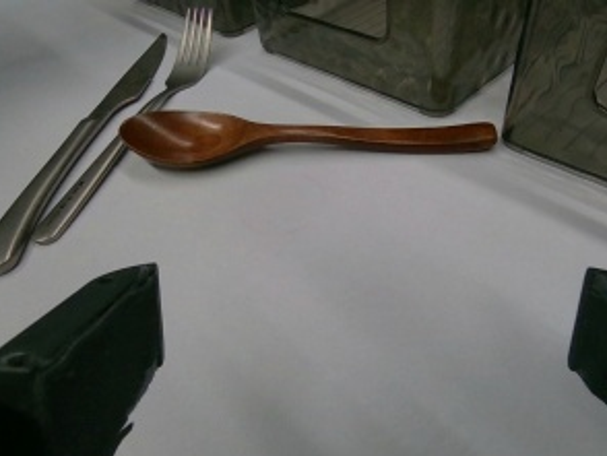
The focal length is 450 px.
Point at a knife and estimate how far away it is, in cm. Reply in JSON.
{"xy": [3, 248], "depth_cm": 19.6}
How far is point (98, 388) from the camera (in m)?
0.067
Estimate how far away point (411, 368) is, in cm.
14.2
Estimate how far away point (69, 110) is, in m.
0.280
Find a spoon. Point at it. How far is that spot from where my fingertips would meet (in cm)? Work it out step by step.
Where the fingertips would meet: at (355, 273), depth ≈ 11.2 cm
Spoon: at (184, 139), depth ≈ 21.9 cm
Forward = object depth - fingertip depth = 21.9 - 11.2 = 10.7 cm
Right of the fingertips ≈ -7.5 cm
Down from the fingertips ≈ -6.0 cm
Straight-line distance = √(forward² + right² + down²) = √(10.7² + (-7.5)² + (-6.0)²) = 14.4 cm
